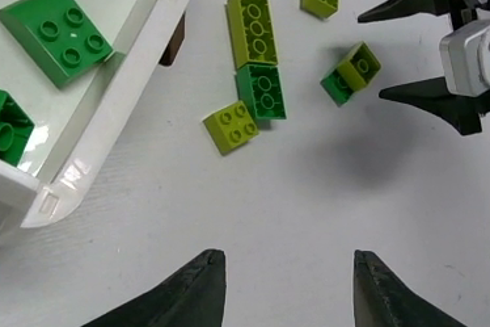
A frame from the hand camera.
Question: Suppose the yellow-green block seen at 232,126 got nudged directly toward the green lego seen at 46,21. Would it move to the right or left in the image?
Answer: left

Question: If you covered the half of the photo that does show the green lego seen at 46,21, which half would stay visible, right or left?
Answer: right

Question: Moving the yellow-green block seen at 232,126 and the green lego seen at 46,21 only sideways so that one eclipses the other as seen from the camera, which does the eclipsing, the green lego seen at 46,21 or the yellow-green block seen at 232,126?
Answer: the green lego

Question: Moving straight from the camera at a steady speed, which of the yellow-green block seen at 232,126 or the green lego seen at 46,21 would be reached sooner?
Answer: the green lego

